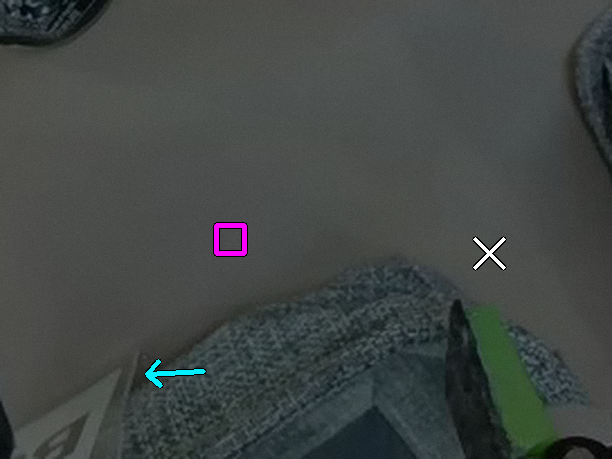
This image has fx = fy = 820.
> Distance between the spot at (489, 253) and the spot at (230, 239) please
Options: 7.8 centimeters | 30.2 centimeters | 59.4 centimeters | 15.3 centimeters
7.8 centimeters
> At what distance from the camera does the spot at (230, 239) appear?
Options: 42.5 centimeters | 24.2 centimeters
24.2 centimeters
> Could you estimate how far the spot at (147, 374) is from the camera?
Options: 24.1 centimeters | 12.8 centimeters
24.1 centimeters
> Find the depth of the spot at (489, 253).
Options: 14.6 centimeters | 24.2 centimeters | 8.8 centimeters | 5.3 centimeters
24.2 centimeters
